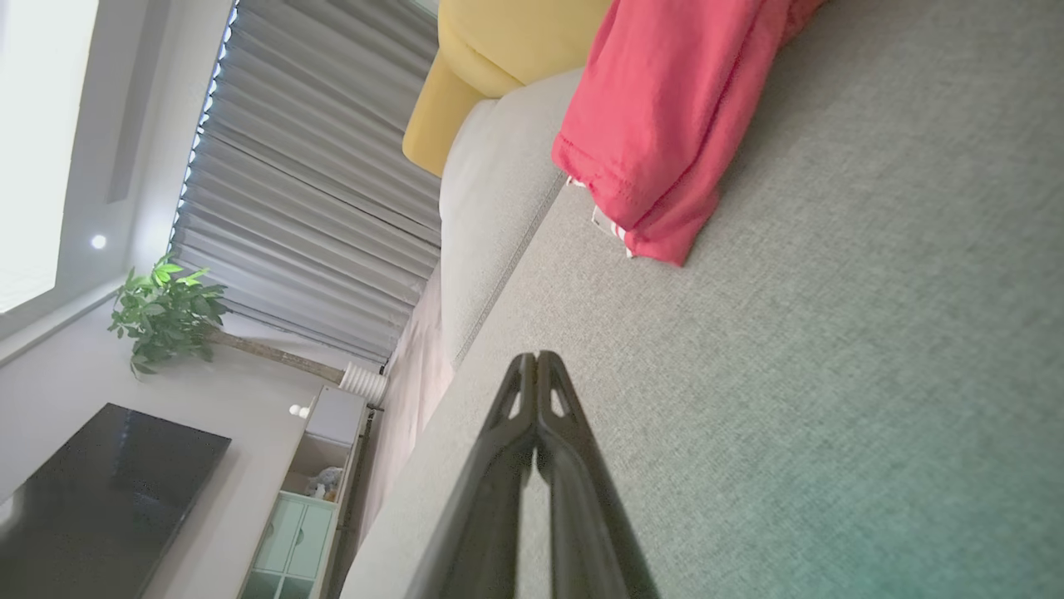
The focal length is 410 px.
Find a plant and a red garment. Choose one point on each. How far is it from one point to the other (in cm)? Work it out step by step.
Plant: pixel (171, 310), depth ~ 280.1 cm
Red garment: pixel (682, 56), depth ~ 17.2 cm
Gap in the image plane ~ 259.2 cm
Depth gap = 280.1 - 17.2 = 262.9 cm
Distance = sqrt(gap in the image plane**2 + depth gap**2) = sqrt(259.2**2 + 262.9**2) = 369.2 cm
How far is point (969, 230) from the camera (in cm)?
10.3
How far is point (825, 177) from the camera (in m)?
0.144
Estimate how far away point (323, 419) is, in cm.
277.9
